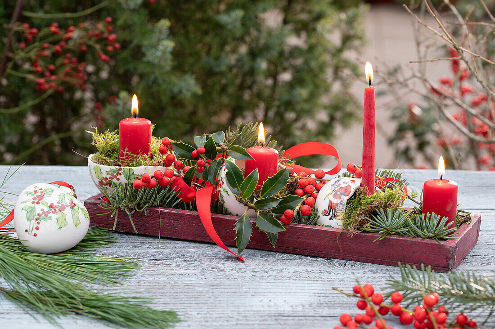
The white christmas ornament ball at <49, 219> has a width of 3.6 inches.
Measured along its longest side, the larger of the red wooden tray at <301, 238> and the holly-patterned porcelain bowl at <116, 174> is the red wooden tray.
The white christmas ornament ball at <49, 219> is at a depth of 35.4 inches.
